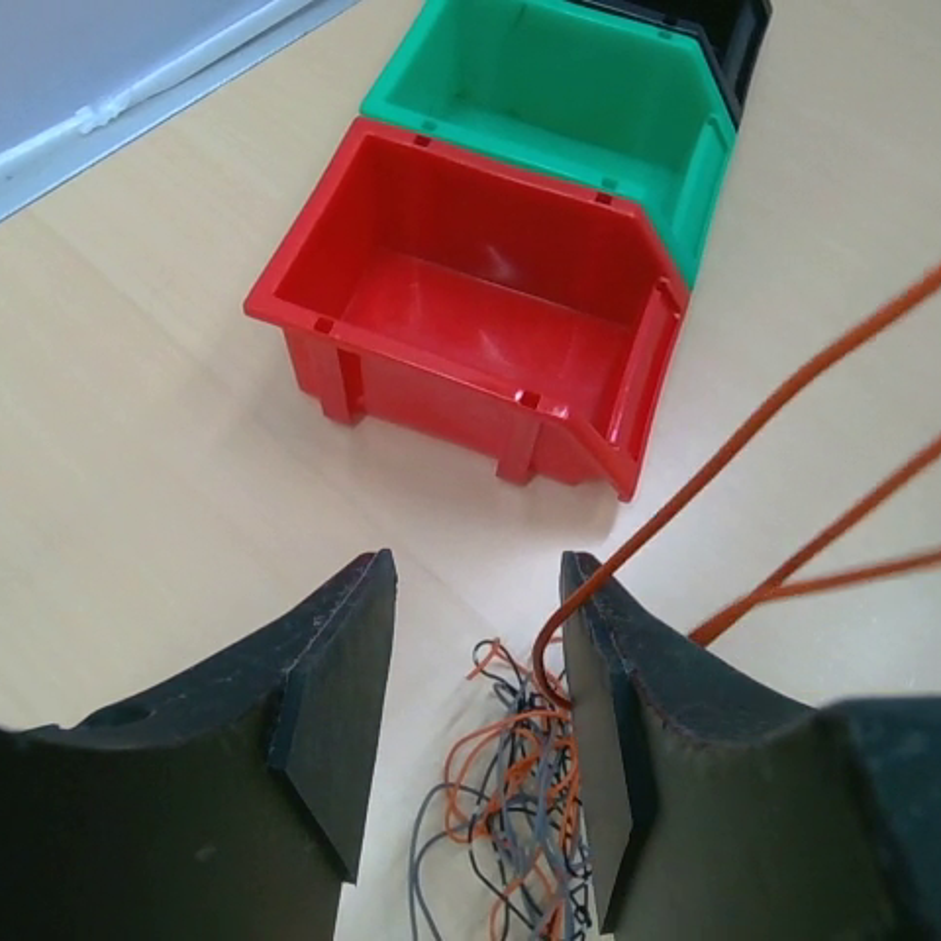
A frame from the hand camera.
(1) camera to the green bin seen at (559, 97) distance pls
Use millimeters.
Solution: approximately 442 mm
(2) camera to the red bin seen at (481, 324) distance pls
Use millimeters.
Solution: approximately 407 mm
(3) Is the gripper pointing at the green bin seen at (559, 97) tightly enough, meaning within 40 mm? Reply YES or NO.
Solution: NO
